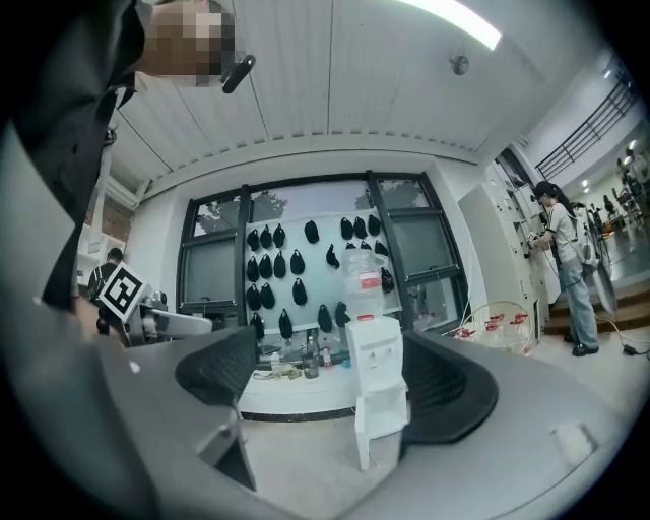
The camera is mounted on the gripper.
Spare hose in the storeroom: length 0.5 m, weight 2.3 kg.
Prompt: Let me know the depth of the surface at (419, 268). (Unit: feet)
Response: Depth: 5.4 ft.

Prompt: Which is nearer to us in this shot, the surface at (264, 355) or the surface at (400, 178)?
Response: The surface at (264, 355) is closer to the camera.

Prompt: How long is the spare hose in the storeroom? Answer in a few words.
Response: 0.5 m long

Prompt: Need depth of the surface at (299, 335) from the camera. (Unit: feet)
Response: About 4.9 ft from the camera.

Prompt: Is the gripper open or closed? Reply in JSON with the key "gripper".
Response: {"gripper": "open"}

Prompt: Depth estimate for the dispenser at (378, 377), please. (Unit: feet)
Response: Its depth is about 2.6 ft.

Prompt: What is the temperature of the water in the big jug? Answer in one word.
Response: Unknown

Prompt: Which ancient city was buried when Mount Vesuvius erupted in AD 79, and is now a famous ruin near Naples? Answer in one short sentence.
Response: The city was Pompeii.

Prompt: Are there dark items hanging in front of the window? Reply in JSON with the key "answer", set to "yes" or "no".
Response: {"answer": "yes"}

